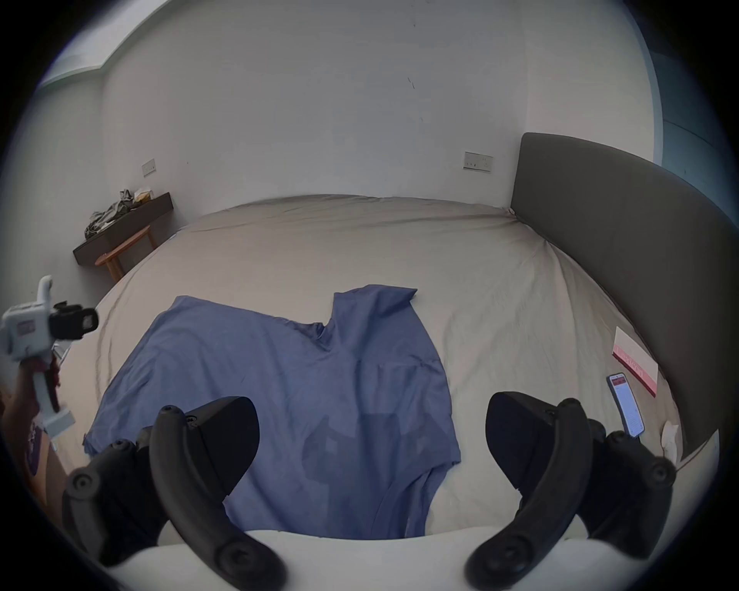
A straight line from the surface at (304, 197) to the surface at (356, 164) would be 34.0cm long.
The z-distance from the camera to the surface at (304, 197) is 110.4cm.
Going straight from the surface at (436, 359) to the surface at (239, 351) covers 34.8cm.
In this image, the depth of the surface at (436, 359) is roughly 34.0cm.
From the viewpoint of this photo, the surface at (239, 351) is 34.9cm away.
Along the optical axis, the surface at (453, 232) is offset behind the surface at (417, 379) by 43.6cm.
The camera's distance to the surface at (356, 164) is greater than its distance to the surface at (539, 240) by 25.8cm.
